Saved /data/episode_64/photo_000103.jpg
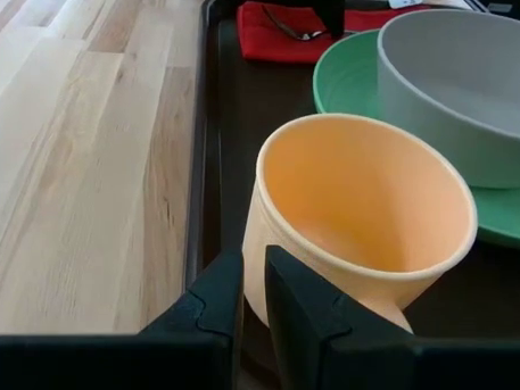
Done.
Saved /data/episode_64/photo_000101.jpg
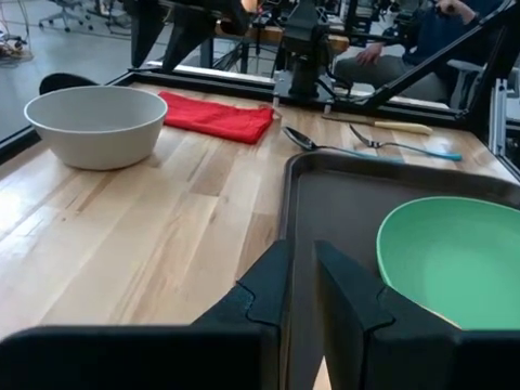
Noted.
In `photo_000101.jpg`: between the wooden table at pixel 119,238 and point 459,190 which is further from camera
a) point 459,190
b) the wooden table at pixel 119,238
a
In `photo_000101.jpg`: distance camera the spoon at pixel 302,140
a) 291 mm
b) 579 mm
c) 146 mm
b
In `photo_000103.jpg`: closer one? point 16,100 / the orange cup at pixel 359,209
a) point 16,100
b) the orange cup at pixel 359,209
b
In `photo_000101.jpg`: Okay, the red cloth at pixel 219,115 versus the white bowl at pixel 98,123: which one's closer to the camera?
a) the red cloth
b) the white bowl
b
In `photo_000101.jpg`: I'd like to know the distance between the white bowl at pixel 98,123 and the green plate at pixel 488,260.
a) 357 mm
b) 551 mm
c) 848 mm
b
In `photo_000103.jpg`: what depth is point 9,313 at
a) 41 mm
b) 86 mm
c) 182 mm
c
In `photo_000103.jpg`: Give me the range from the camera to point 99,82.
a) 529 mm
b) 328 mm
b
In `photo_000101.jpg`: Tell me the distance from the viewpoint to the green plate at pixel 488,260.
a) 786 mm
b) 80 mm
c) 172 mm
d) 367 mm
d
